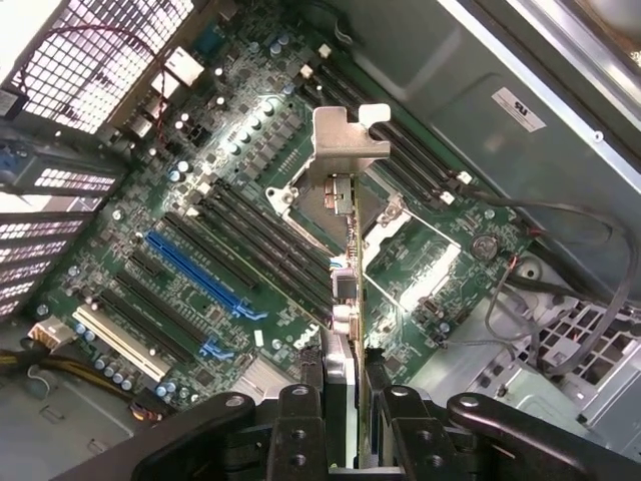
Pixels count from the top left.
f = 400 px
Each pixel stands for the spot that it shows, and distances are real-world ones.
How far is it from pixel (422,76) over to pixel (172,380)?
About 29.9 cm.

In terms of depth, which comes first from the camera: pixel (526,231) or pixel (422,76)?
Pixel (422,76) is closer.

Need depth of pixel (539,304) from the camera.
Maybe 34.9 cm.

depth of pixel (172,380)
It's roughly 32.5 cm from the lens.

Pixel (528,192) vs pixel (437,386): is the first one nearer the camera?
Yes

